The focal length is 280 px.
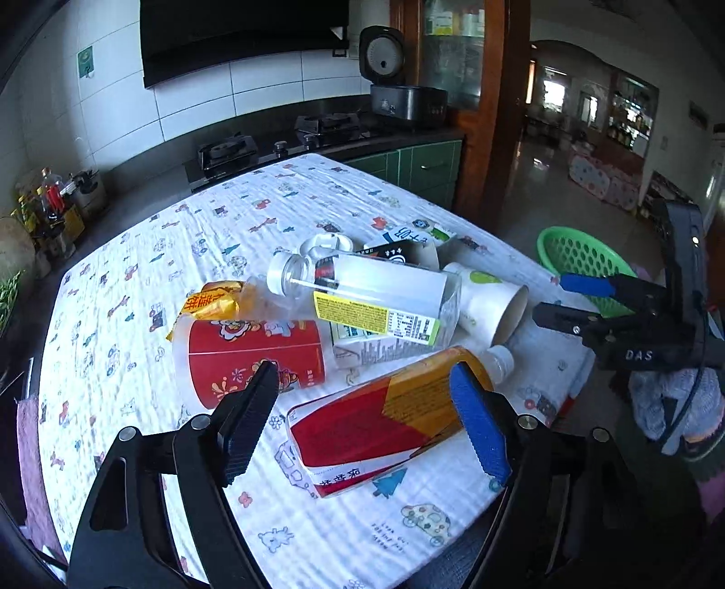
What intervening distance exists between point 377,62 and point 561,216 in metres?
2.159

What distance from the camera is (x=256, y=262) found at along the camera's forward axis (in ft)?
1.204

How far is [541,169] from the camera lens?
3.032 m

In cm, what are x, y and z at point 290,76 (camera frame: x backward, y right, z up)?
(-93.8, -33.3, 96.5)

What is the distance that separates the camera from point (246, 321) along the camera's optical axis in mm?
215

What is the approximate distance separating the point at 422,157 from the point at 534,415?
1.030 metres

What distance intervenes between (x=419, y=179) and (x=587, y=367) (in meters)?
0.995

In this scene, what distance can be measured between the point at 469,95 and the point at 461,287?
1261mm

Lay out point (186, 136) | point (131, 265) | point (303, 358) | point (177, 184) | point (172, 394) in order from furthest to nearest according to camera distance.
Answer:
1. point (186, 136)
2. point (177, 184)
3. point (131, 265)
4. point (172, 394)
5. point (303, 358)

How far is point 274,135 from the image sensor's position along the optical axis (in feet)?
3.274

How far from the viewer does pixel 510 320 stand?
0.840ft

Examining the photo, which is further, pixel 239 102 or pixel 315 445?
pixel 239 102

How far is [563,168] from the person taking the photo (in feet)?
10.771

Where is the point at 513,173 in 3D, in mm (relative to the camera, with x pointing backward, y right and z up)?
(-2761, 1760, 1410)

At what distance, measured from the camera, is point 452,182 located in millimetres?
1215

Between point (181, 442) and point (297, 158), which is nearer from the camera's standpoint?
point (181, 442)

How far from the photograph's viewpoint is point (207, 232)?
17.17 inches

